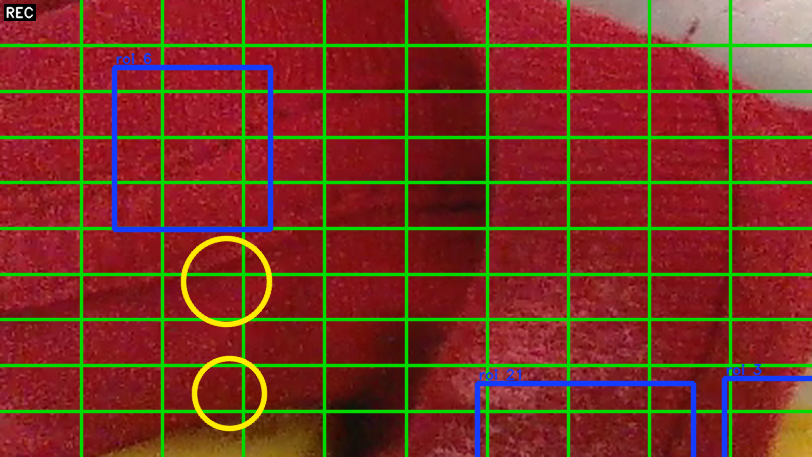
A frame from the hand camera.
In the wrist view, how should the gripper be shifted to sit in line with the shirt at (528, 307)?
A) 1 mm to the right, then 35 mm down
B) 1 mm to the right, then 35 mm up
B
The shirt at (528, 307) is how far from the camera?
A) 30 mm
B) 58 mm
B
